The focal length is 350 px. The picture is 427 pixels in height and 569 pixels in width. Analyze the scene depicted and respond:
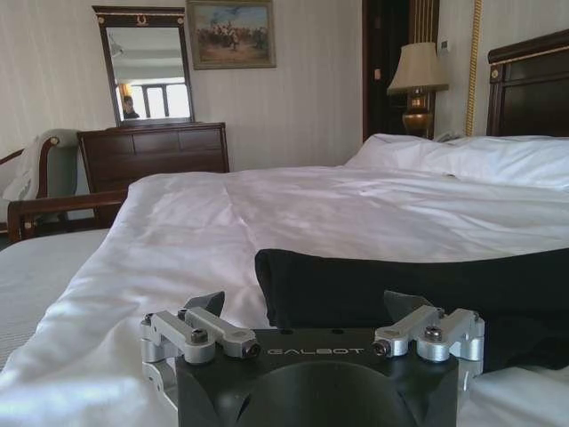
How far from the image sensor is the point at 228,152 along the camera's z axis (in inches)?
139.67

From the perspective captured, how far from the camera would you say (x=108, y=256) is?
0.594 m

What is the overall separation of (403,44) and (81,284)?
3852 millimetres

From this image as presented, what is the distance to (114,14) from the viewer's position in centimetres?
293.5

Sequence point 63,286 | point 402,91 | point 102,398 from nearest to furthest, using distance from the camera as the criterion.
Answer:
point 102,398, point 63,286, point 402,91

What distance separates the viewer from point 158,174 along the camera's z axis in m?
1.577

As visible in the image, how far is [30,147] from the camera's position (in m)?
2.588

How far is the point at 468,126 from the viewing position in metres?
2.432

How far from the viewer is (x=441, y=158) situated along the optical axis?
1.208m

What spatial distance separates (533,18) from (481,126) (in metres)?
0.642

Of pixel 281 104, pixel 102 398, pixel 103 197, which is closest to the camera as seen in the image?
pixel 102 398

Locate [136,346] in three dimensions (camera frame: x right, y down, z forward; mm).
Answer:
(-145, 125, 338)

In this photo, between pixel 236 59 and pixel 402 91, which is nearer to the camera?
pixel 402 91

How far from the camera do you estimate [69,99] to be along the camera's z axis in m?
3.048

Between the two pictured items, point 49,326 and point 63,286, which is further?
point 63,286

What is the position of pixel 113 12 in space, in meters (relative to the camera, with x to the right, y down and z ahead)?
(-1.462, -1.730, 2.931)

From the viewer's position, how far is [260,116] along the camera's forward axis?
11.659ft

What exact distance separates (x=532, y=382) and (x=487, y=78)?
247.4 cm

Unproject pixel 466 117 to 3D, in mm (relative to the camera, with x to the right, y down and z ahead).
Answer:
(1258, -701, 2440)

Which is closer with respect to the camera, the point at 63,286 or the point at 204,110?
the point at 63,286

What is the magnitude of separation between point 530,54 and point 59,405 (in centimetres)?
244.0

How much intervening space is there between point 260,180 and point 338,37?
2954 millimetres

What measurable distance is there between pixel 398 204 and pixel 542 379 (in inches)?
23.71
